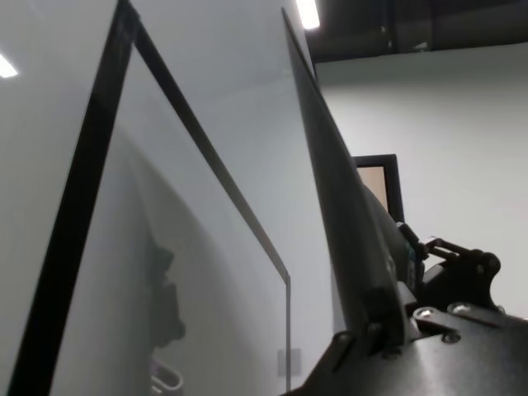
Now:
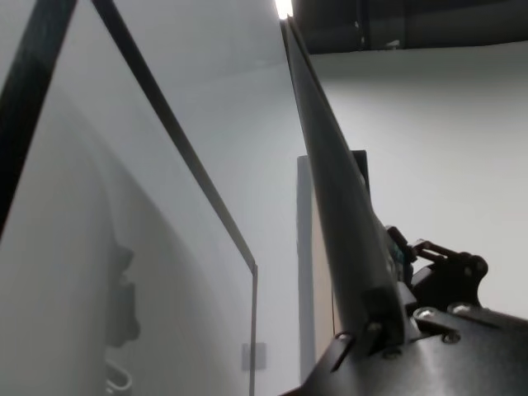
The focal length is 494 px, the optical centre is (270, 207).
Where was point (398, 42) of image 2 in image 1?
[425, 44]
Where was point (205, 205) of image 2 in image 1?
[239, 221]
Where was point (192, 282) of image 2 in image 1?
[230, 293]
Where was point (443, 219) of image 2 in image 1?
[478, 220]
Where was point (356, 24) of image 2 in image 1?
[383, 29]
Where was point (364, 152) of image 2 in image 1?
[394, 155]
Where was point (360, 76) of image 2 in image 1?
[389, 80]
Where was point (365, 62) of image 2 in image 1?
[393, 65]
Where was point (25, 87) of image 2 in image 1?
[88, 135]
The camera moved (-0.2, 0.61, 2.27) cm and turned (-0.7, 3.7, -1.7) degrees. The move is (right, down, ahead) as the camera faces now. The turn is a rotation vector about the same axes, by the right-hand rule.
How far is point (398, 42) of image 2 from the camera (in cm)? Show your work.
In image 1: (425, 44)
Lens distortion: small
With the camera's turn undone = (425, 44) rotated by (0.7, -3.7, 1.7) degrees = (396, 44)
Parallax in x = 396 - 398 = -2 px, too small to triangulate
Depth ≈ 217.9 cm
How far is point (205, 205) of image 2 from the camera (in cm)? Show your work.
In image 1: (239, 221)
Lens distortion: small
With the camera's turn undone = (239, 221) rotated by (0.7, -3.7, 1.7) degrees = (206, 214)
Parallax in y = 214 - 205 = 9 px, too small to triangulate
Depth ≈ 30.3 cm
